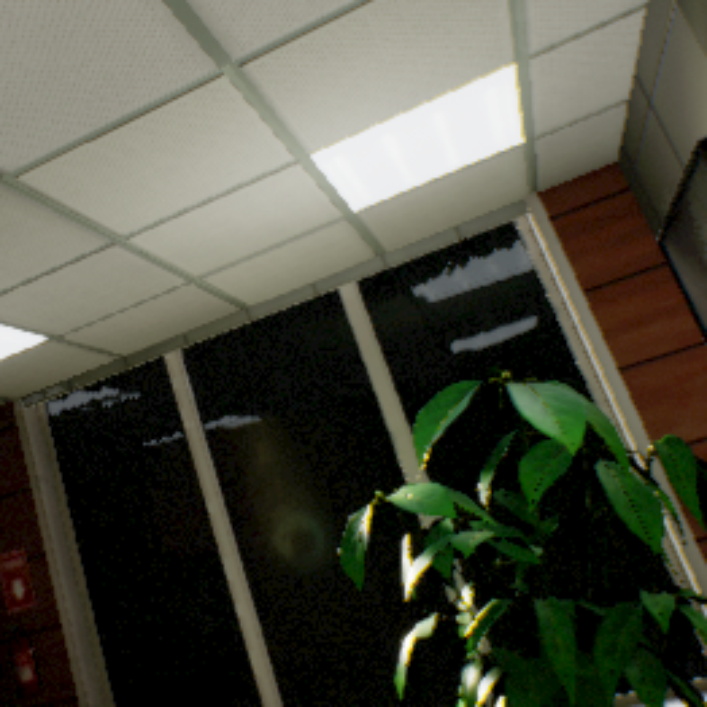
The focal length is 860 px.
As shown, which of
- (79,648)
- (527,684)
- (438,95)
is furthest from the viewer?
(79,648)

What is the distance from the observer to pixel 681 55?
11.9ft

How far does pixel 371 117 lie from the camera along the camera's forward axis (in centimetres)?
382

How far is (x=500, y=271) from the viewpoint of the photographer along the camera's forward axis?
5.94 metres

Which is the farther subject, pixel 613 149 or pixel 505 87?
pixel 613 149

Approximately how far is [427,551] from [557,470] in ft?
2.57

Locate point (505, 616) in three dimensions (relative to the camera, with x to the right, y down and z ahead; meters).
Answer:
(0.82, 1.53, 5.54)

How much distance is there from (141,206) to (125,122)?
77 cm

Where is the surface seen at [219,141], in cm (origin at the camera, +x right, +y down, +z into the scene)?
(-57, -89, 352)

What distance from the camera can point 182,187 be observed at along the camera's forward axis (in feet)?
12.5

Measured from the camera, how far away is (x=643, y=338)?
5.56 metres

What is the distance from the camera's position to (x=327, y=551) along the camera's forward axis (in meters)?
5.95

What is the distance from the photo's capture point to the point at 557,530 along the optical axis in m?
5.45

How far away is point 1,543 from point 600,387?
4314 millimetres

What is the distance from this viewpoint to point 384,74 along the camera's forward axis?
349 cm

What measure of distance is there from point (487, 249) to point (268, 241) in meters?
1.71

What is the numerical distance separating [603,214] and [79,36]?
3.92 meters

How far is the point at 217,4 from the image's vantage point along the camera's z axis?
2.63 m

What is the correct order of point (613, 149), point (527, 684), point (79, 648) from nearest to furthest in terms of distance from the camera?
1. point (527, 684)
2. point (613, 149)
3. point (79, 648)

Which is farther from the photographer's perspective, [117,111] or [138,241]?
[138,241]

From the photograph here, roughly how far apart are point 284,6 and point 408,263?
337 cm

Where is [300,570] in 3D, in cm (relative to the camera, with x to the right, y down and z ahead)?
(-41, 143, 596)

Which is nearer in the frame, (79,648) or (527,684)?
(527,684)
